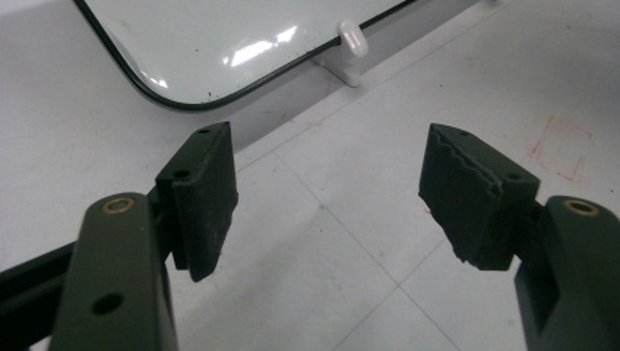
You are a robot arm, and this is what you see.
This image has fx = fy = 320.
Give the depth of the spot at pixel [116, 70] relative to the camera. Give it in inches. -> Roughly 8.0 in from the viewpoint.
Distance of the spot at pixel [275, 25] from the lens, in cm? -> 16.1 cm from the camera.
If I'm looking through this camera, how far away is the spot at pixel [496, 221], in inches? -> Approximately 3.0 in.
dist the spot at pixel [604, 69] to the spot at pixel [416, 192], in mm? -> Around 186 mm.
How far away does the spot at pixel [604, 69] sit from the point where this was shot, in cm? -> Looks like 22.4 cm.
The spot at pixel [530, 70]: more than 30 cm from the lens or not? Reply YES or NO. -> NO
